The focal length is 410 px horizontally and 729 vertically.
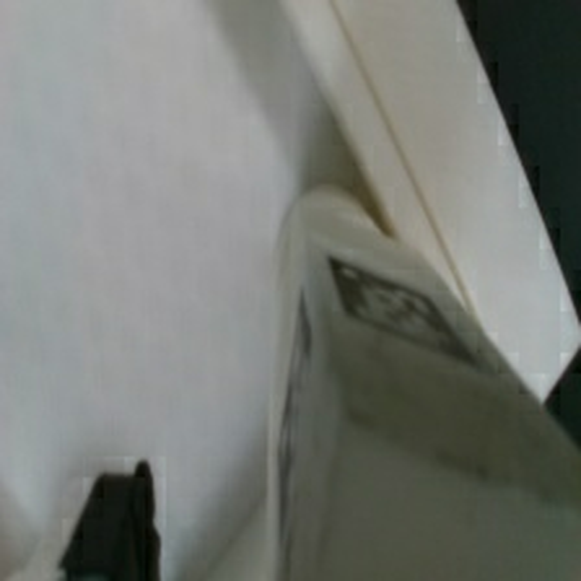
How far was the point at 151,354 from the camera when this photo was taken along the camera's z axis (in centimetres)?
13.1

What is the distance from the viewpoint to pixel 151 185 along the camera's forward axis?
0.122m

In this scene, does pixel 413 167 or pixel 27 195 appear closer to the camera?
pixel 413 167

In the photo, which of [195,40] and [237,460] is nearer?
[195,40]

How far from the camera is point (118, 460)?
0.445 feet

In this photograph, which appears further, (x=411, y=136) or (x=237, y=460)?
(x=237, y=460)

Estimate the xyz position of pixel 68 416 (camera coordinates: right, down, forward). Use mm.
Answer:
(-73, 24, 132)

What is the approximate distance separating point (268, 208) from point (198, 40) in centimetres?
3.3

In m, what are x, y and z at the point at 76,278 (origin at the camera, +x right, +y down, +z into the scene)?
(-0.067, -0.001, 0.125)

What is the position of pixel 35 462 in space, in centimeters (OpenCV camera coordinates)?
(-8.5, 3.3, 13.4)

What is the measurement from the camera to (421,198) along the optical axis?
0.328 ft

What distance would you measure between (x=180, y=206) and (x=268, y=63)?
3.6 centimetres

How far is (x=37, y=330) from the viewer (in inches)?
5.01

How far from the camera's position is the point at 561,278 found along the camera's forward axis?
105 millimetres

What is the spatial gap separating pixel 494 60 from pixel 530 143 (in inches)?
0.76

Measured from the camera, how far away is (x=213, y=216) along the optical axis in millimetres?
125

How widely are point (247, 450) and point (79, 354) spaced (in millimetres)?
56

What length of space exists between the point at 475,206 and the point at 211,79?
0.074 m

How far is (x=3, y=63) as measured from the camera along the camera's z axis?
115 millimetres

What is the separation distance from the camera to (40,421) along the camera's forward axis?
0.433 feet
